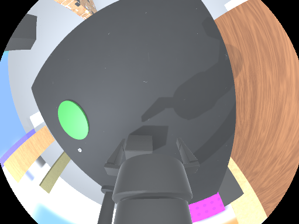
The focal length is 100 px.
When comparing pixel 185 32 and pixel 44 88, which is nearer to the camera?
pixel 185 32

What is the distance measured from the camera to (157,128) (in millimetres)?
186

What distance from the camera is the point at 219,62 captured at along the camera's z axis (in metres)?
0.137

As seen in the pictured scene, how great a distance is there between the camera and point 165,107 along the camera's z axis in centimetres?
17.0

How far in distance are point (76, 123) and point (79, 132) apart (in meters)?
0.022

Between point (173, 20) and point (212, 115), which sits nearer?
point (173, 20)

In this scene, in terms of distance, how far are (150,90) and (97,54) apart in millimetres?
115

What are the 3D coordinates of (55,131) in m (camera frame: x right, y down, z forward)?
(-0.282, 0.057, 0.194)

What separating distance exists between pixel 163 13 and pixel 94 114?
9.11 inches

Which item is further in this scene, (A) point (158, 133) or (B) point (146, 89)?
(A) point (158, 133)

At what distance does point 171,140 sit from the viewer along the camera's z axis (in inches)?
7.78

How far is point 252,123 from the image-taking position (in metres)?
0.311

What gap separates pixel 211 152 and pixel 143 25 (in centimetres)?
32.8

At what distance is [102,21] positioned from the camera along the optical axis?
0.108 meters

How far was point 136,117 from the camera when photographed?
0.580ft

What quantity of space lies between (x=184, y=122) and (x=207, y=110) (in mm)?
54

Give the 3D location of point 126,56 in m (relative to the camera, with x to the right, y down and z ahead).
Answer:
(-0.037, -0.089, 0.138)

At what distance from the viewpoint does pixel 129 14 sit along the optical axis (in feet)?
0.352

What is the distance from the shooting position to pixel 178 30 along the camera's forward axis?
4.72 inches

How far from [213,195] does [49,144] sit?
8.510 feet

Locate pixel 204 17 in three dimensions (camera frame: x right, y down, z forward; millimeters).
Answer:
(104, -180, 103)
